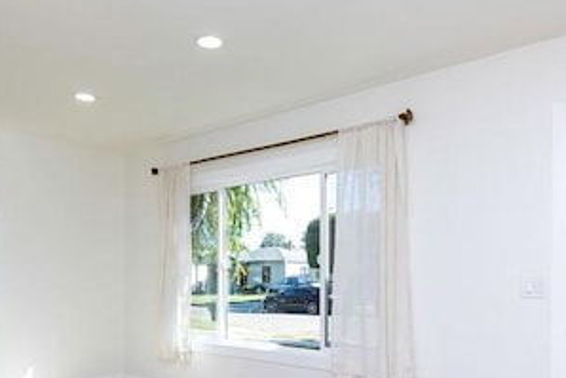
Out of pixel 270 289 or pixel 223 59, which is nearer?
pixel 223 59

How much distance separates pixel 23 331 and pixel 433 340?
11.8 ft

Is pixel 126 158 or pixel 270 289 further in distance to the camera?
pixel 126 158

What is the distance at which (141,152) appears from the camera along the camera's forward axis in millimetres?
5467

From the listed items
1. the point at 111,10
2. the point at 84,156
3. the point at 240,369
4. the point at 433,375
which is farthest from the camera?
the point at 84,156

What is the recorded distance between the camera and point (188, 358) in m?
4.64

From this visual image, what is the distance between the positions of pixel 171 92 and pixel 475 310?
2516 mm

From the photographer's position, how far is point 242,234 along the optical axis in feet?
15.3

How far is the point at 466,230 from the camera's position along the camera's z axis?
325 centimetres

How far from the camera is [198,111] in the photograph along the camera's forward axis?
4.25m

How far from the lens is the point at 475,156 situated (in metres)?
3.29

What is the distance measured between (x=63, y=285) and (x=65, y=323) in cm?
37

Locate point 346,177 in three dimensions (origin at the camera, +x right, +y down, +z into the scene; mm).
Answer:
(448, -54, 3781)

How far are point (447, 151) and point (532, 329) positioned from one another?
1.20 metres

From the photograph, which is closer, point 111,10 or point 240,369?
point 111,10

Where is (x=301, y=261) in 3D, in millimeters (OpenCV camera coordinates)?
(143, 611, 4200)

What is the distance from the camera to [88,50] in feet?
10.2

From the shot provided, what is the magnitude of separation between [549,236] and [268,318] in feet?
7.56

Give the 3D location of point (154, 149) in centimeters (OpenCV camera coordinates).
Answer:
(-131, -37, 533)

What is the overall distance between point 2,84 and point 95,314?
249cm

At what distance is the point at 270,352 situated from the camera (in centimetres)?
412

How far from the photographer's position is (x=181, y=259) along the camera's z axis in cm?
478

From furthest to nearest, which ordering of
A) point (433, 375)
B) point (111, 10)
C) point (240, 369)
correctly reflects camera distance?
point (240, 369), point (433, 375), point (111, 10)
